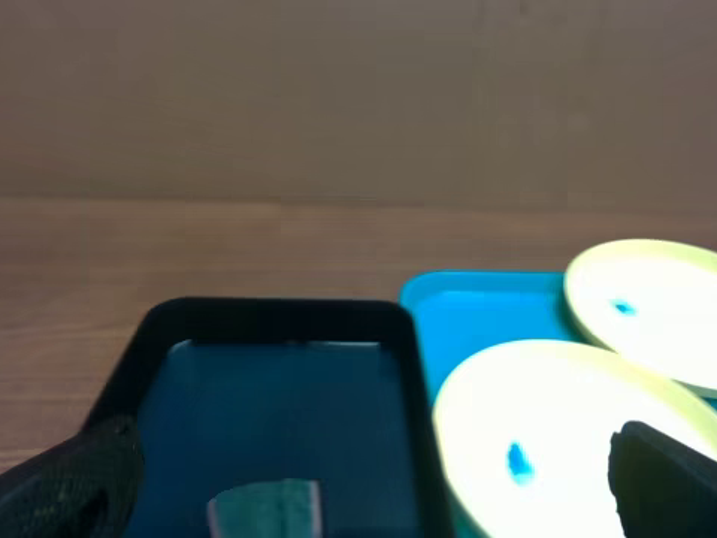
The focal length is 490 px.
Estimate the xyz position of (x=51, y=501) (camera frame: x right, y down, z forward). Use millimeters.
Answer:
(-44, 33, 71)

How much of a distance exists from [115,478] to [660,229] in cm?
67.7

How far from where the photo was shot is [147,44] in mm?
538

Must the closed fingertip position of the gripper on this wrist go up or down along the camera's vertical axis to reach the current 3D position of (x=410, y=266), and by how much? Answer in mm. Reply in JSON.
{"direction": "up", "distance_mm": 36}

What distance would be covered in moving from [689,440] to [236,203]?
0.519 m

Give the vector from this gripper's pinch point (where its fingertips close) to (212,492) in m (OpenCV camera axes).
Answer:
(-0.082, 0.088, 0.172)

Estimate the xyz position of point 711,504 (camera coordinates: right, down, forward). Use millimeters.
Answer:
(50, 34, 66)

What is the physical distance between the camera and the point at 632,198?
646 millimetres

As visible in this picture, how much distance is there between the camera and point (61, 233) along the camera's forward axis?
53.0 centimetres

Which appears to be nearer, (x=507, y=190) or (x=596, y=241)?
(x=596, y=241)

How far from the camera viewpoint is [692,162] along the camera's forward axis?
2.042ft

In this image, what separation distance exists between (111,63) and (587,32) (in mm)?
538

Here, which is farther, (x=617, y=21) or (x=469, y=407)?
(x=617, y=21)

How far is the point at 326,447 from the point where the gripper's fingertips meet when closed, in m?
0.214

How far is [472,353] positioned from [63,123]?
0.534 meters

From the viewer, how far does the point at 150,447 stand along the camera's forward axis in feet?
0.953

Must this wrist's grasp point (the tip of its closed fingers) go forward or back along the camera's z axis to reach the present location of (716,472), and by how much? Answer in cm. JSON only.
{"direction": "back", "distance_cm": 2.7}

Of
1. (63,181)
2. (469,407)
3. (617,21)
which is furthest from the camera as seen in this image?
(63,181)

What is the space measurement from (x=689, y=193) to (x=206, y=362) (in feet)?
2.160

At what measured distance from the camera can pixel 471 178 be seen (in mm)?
624

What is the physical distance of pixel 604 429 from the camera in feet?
1.007

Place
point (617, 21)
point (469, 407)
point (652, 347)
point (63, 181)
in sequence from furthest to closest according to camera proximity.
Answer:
point (63, 181) → point (617, 21) → point (652, 347) → point (469, 407)

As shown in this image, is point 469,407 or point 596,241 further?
point 596,241

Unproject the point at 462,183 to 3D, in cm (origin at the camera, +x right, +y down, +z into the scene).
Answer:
(13.5, -11.2, 62.7)

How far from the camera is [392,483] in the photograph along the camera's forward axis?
0.274 m

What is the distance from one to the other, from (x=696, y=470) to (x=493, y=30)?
56.3 cm

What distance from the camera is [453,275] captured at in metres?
0.451
